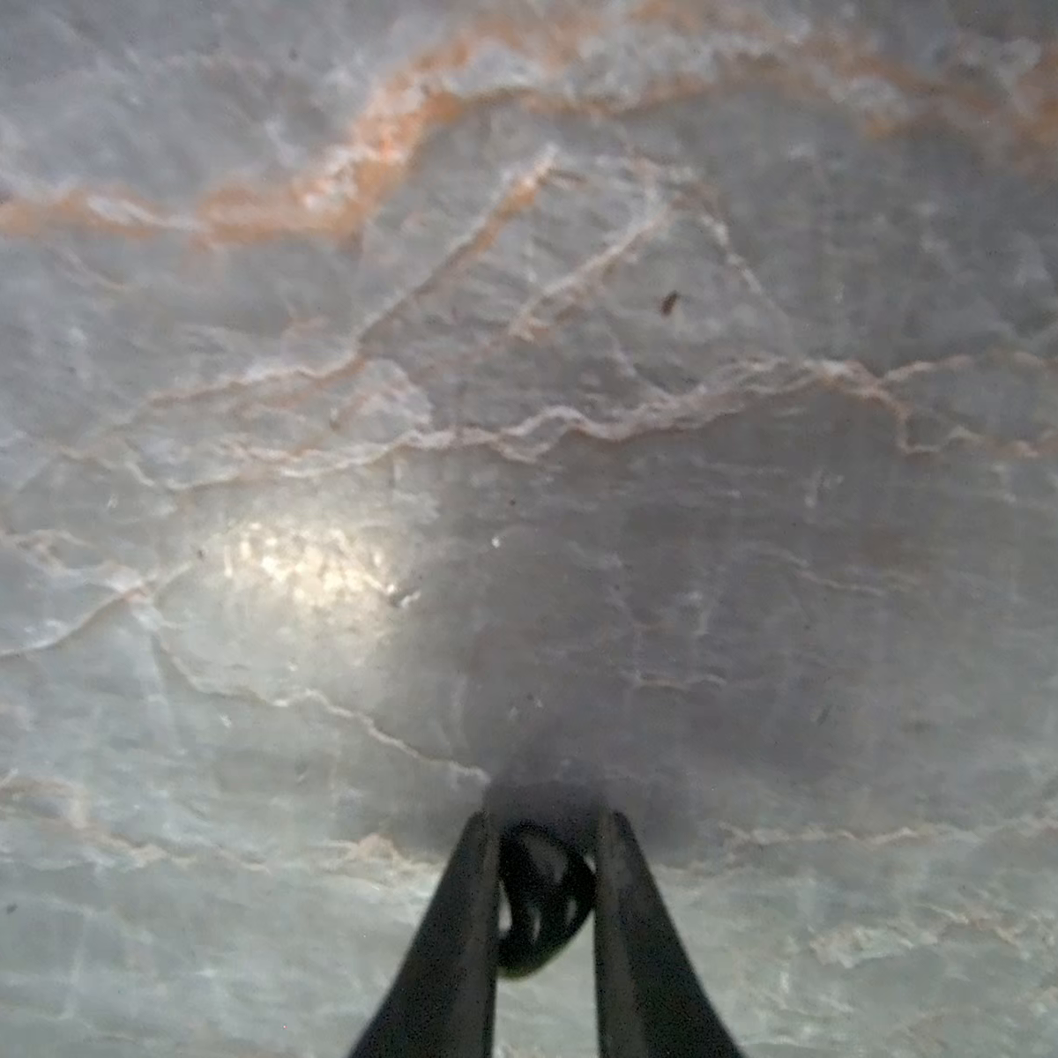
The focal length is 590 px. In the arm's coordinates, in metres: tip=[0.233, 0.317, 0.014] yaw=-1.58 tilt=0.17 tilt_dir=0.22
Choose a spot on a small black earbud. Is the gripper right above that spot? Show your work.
Small black earbud: pixel (540, 905)
Going straight down, the gripper lands at: (536, 847)
Offset right in the image ~ 0.000 m
Offset up in the image ~ -0.009 m
Image right, in the arm's axes = (cos(yaw), sin(yaw)) = (cos(-1.58), sin(-1.58)) = (-0.009, -1.000)
Image up, in the arm's axes = (-sin(yaw), cos(yaw)) = (1.000, -0.009)
Move = offset right * image right + offset up * image up = 0.000 * (-0.009, -1.000) + (-0.009) * (1.000, -0.009) = (-0.009, 0.000) m
New position = tip + move = (0.233, 0.317) + (-0.009, 0.000) = (0.224, 0.317) m
Length of the move = sqrt((-0.009)**2 + 0.000**2) = 0.009 m
Lined up (within 0.02 m)? 0.009 < 0.02, so yes
